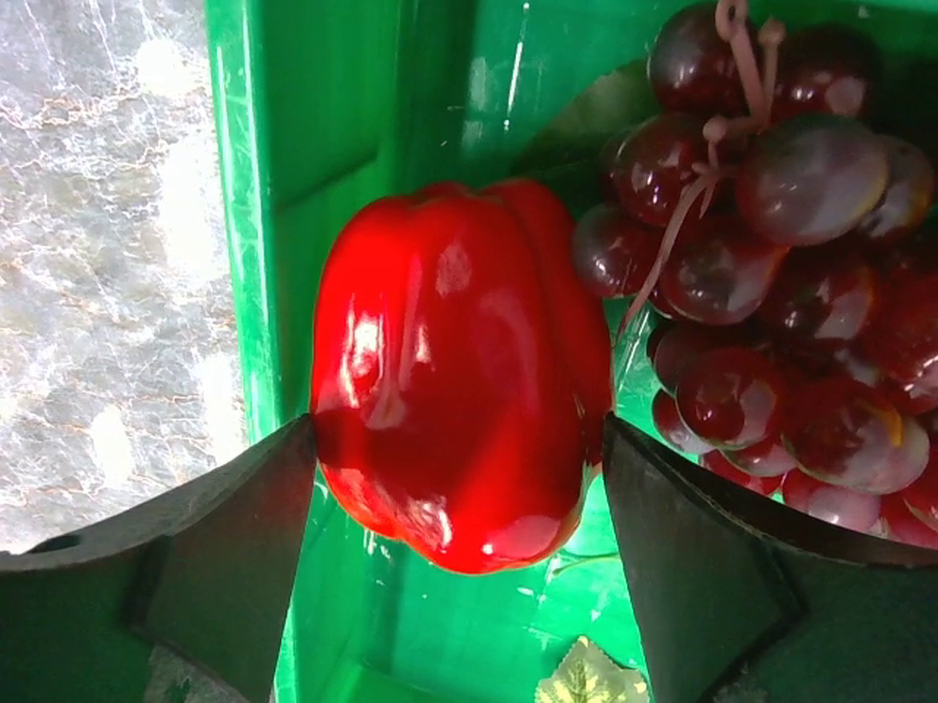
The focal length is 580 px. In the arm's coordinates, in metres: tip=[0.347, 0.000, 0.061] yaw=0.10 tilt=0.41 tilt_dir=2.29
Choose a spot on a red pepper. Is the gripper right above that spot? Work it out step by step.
Red pepper: at (460, 403)
Where the gripper would land: (458, 432)
Gap right in the picture ~ 0.005 m
Gap up in the picture ~ 0.022 m
Picture right, in the arm's axes = (cos(yaw), sin(yaw)) = (cos(0.10), sin(0.10)) = (0.995, 0.100)
Picture up, in the arm's axes = (-sin(yaw), cos(yaw)) = (-0.100, 0.995)
Move = gap right * picture right + gap up * picture up = 0.005 * (0.995, 0.100) + 0.022 * (-0.100, 0.995) = (0.003, 0.022) m
Target = tip + move = (0.347, 0.000) + (0.003, 0.022) = (0.350, 0.022) m
Length of the move = sqrt(0.003**2 + 0.022**2) = 0.022 m
Lined up (within 0.02 m)? 0.022 >= 0.02, so no
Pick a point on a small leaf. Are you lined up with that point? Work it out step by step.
Small leaf: at (584, 677)
Where the gripper would land: (458, 432)
Gap right in the picture ~ 0.048 m
Gap up in the picture ~ -0.173 m
Picture right, in the arm's axes = (cos(yaw), sin(yaw)) = (cos(0.10), sin(0.10)) = (0.995, 0.100)
Picture up, in the arm's axes = (-sin(yaw), cos(yaw)) = (-0.100, 0.995)
Move = gap right * picture right + gap up * picture up = 0.048 * (0.995, 0.100) + (-0.173) * (-0.100, 0.995) = (0.065, -0.167) m
Target = tip + move = (0.347, 0.000) + (0.065, -0.167) = (0.412, -0.167) m
Length of the move = sqrt(0.065**2 + (-0.167)**2) = 0.179 m
Lined up (within 0.02 m)? 0.179 >= 0.02, so no
